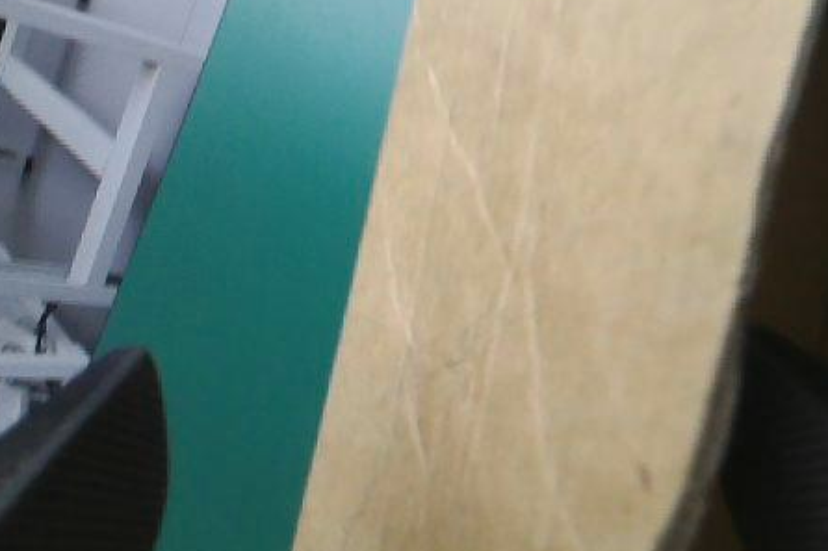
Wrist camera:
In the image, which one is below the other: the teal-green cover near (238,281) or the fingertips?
the fingertips
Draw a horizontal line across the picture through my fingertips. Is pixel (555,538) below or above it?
below
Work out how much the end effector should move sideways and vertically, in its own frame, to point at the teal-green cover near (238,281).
left 0.101 m, down 0.165 m
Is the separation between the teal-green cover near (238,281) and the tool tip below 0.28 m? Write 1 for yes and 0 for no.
0
